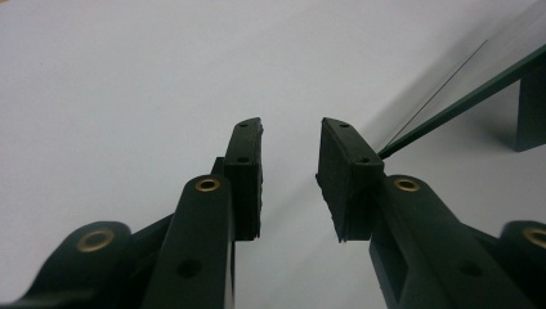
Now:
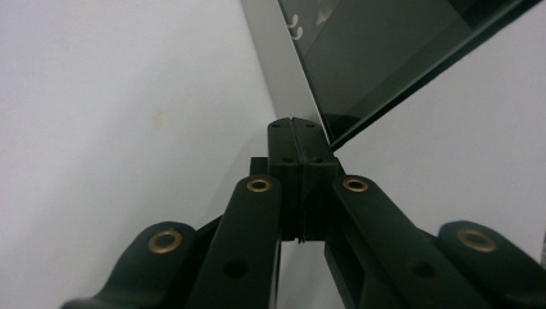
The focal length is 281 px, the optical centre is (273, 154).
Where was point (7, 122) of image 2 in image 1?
[276, 119]
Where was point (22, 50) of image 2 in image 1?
[285, 87]
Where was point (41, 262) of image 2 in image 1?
[289, 191]
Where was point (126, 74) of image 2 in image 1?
[338, 110]
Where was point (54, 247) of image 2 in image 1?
[295, 186]
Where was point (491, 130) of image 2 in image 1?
out of view
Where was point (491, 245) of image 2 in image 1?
on the gripper
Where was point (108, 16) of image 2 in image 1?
[330, 79]
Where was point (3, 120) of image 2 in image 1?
[274, 118]
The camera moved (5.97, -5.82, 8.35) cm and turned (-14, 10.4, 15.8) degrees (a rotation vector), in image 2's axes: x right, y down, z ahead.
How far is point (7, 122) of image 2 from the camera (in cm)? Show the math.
Same point in image 1: (276, 119)
Lens distortion: small
With the camera's turn undone = (276, 119) rotated by (14, -10.4, -15.8) degrees = (203, 53)
Shift in x = 203 − 7 = 196 px
Pixels from centre = 203 − 273 = -70 px
Depth = (focal length × move right − pixels from centre × move ahead) / shift = (281 × 5.97 − (-70) × 8.35) / 196 = (1677.57 − (-584.5)) / 196 = 2262.07 / 196 = 11.5 cm
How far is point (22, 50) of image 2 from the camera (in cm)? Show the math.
Same point in image 1: (285, 87)
Lens distortion: small
With the camera's turn undone = (285, 87) rotated by (14, -10.4, -15.8) degrees = (202, 14)
Shift in x = 202 − 22 = 180 px
Pixels from centre = 202 − 273 = -71 px
Depth = (focal length × move right − pixels from centre × move ahead) / shift = (281 × 5.97 − (-71) × 8.35) / 180 = (1677.57 − (-592.85)) / 180 = 2270.42 / 180 = 12.6 cm
